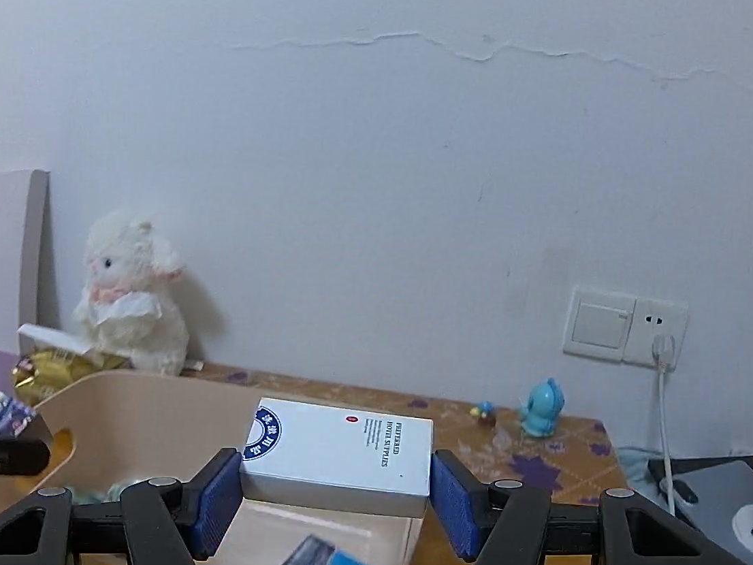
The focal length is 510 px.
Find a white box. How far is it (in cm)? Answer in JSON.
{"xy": [308, 455], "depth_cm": 13.7}
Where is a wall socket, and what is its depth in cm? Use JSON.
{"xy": [655, 316], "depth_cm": 57.0}
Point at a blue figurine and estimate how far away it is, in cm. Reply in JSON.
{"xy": [538, 414], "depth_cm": 57.7}
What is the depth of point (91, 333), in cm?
61.3
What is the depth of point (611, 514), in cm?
7.9
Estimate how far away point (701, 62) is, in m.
0.445
